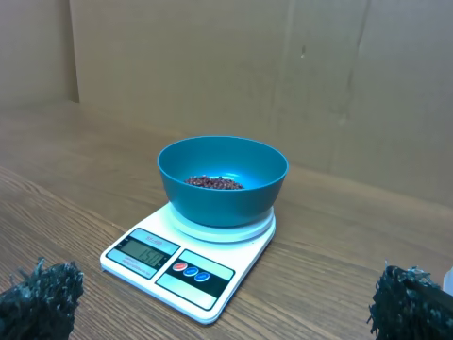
the white scale at pixel 184,260 lateral offset: Left: 0.05 m
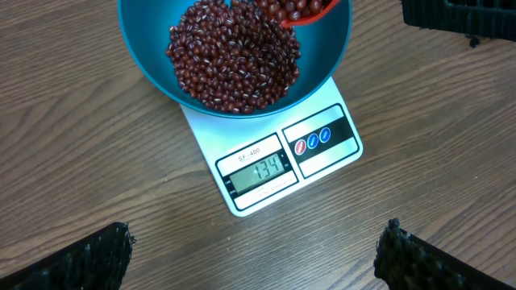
the white scale at pixel 269,153 lateral offset: Right: 0.01 m
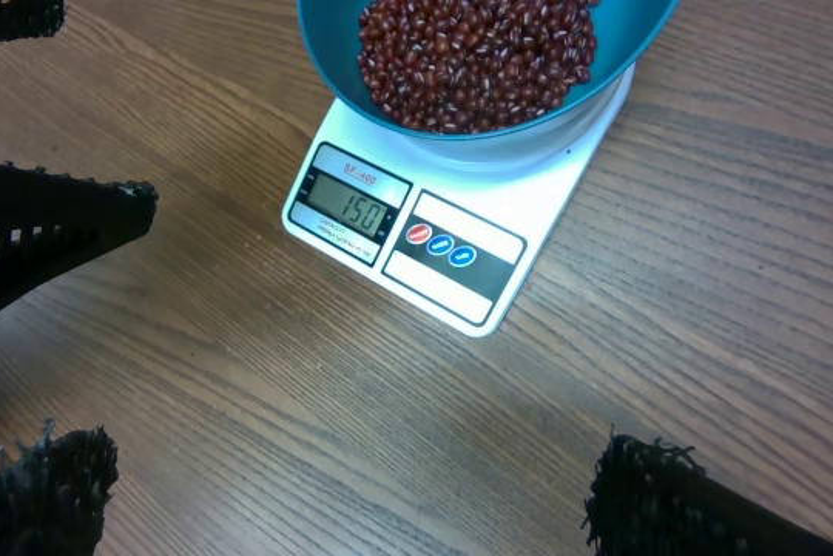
the white scale at pixel 431,210 lateral offset: Right: 0.04 m
